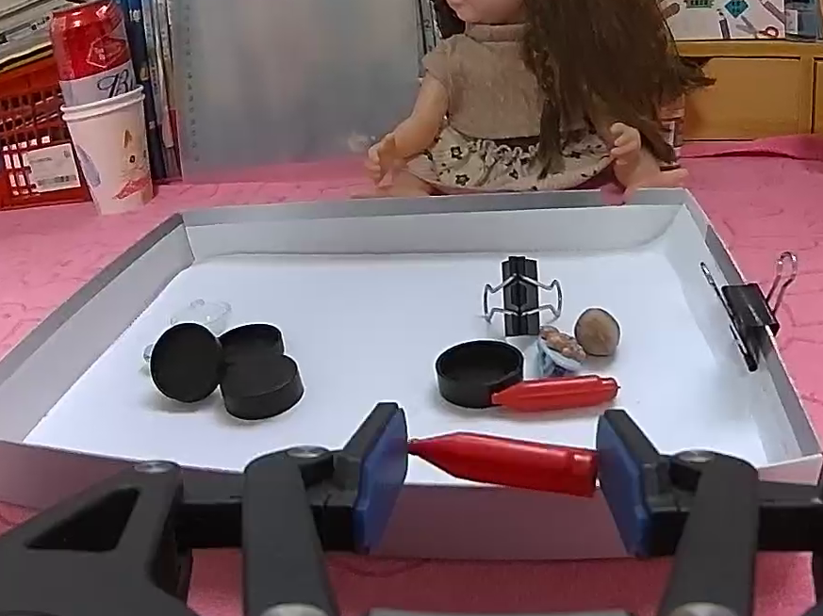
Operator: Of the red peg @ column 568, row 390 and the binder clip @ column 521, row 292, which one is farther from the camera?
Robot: Probably the binder clip.
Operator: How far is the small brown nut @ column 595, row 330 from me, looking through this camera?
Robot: That's 0.283m.
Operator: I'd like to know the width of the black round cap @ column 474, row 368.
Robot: Maybe 0.034m.
